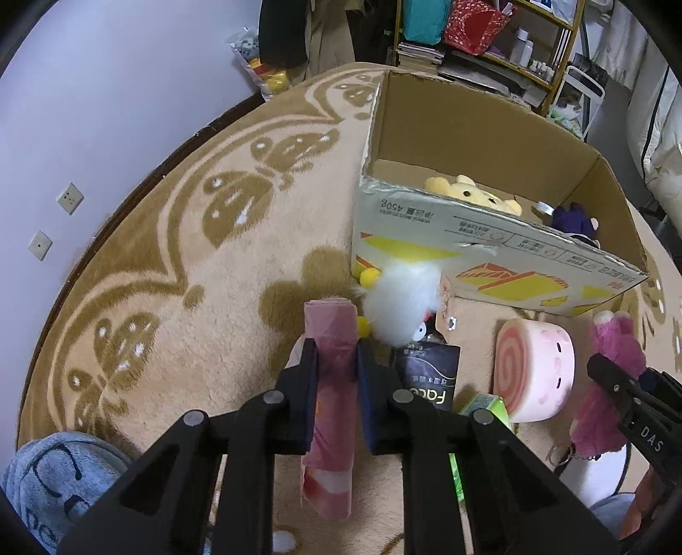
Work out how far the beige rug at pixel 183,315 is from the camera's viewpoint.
Around 188 mm
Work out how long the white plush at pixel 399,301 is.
Around 57 mm
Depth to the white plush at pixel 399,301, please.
Around 150 mm
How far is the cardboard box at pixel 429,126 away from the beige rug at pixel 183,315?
Around 270 mm
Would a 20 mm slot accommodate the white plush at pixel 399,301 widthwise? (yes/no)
No
